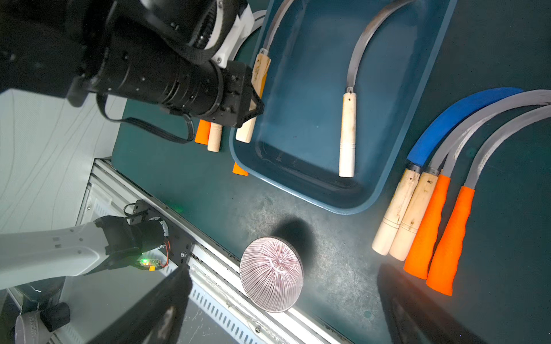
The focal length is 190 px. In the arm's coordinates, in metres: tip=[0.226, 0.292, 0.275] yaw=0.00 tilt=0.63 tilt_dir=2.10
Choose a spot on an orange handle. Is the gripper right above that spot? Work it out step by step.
Orange handle: at (442, 271)
Going straight down, the gripper lands at: (330, 211)
Offset right in the image ≈ 0.153 m
Offset up in the image ≈ -0.069 m
Image right, in the arm's axes = (cos(yaw), sin(yaw)) = (cos(0.00), sin(0.00)) = (1.000, 0.000)
Image up, in the arm's axes = (-sin(yaw), cos(yaw)) = (0.000, 1.000)
Move = offset right · image right + offset up · image up = 0.153 · (1.000, 0.000) + (-0.069) · (0.000, 1.000) = (0.153, -0.069) m
Target = tip + move = (0.226, 0.292) + (0.153, -0.069) = (0.379, 0.223) m
Length of the move = √(0.153² + (-0.069)²) = 0.168 m
Lined up (within 0.02 m)? 0.168 ≥ 0.02, so no
